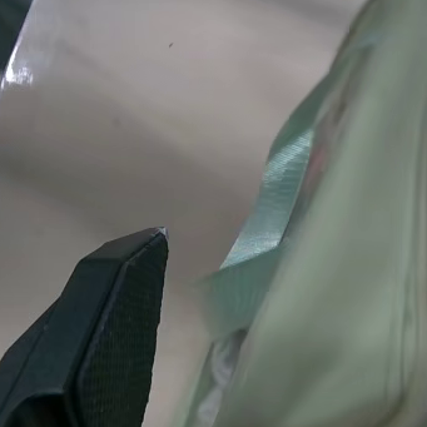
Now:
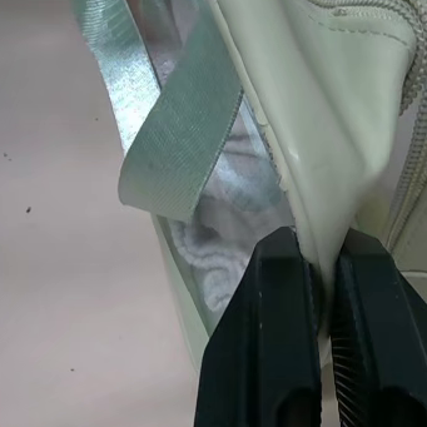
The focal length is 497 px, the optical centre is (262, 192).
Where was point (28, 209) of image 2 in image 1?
hidden
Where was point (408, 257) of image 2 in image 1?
out of view
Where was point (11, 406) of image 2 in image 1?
out of view
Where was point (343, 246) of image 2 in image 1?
on the gripper
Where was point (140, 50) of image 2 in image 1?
[200, 326]
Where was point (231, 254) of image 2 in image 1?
out of view
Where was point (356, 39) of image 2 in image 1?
out of view
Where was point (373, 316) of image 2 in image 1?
on the gripper
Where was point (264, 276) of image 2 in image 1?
on the gripper
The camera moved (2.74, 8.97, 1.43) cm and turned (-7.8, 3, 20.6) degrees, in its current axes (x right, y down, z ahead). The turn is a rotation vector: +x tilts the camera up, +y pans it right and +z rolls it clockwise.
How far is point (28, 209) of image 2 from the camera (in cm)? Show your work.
Match in image 1: hidden, so can't triangulate
Depth: about 22.8 cm
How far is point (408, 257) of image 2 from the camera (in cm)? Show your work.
Match in image 1: out of view, so can't triangulate
Depth: about 11.6 cm
